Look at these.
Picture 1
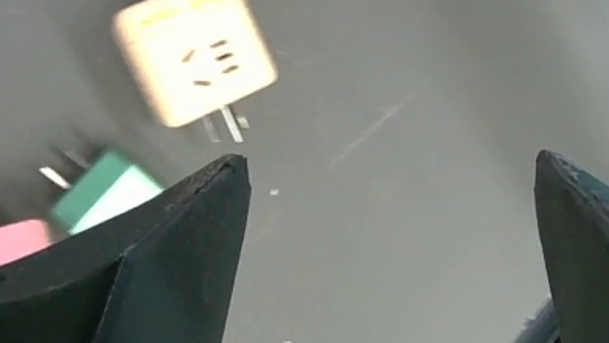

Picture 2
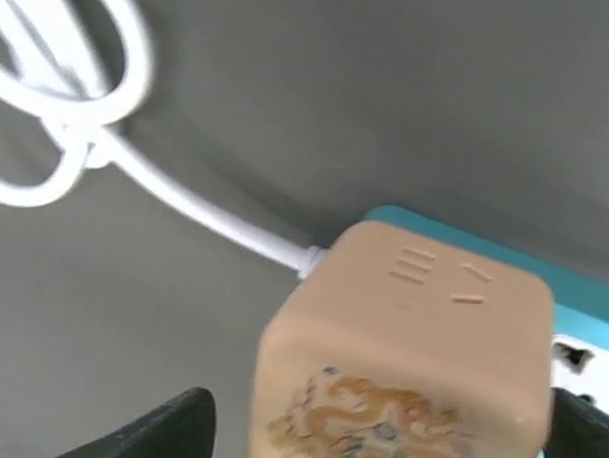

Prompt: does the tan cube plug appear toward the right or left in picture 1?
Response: Left.

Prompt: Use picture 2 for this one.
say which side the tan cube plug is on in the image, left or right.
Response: Right.

